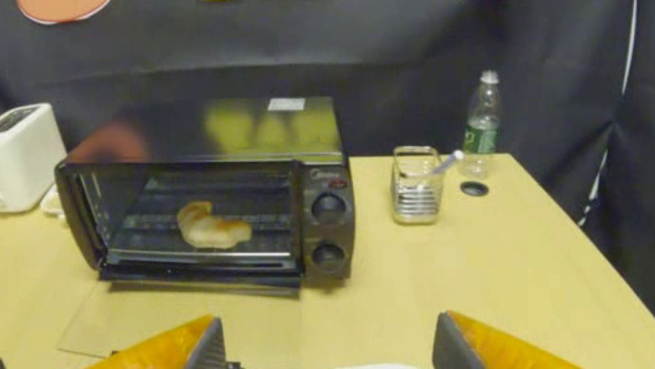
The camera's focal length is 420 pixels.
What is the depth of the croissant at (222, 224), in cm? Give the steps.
Actual size ≈ 9.3 cm
Edge pixels: (179, 224), (249, 224)
Size in pixels = 249 - 179 = 70 px
Depth = focal length × actual size / size in pixels = 420 × 9.3 / 70 = 55.8 cm
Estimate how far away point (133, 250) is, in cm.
49.9
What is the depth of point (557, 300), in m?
0.452
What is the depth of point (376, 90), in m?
0.941
